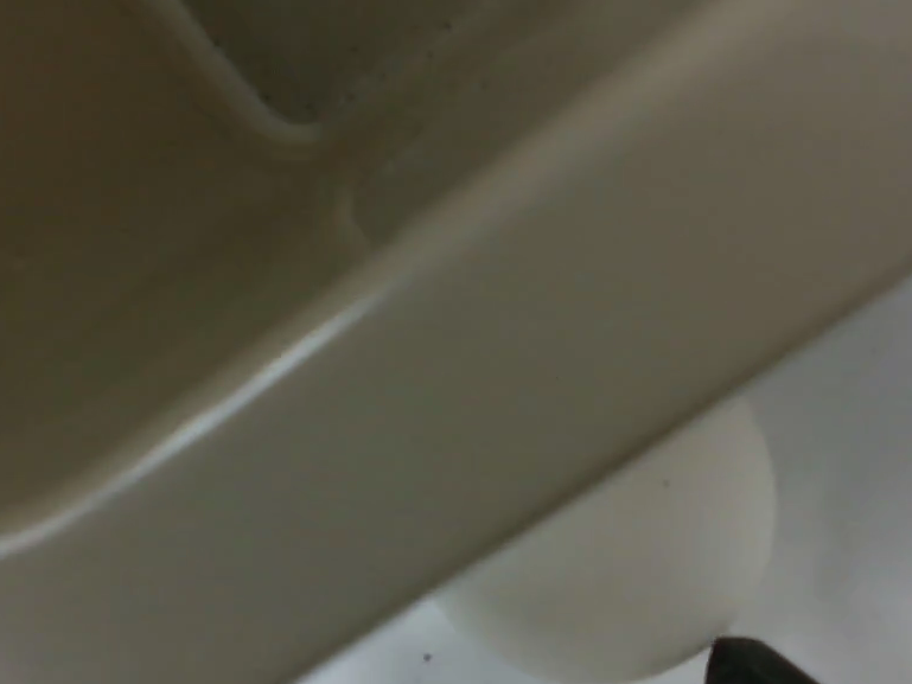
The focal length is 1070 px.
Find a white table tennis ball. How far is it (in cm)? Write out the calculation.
Location: (599, 600)
Opposite edges: (509, 659), (774, 484)
Apparent size = √((774 − 509)² + (659 − 484)²) = 318 px
Real size ≈ 3.4 cm
Distance from the camera = focal length × real size ÷ apparent size = 1070 × 3.4 ÷ 318 = 11.4 cm
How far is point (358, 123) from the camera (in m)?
0.132
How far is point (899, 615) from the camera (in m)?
0.139
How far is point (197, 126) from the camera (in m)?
0.132
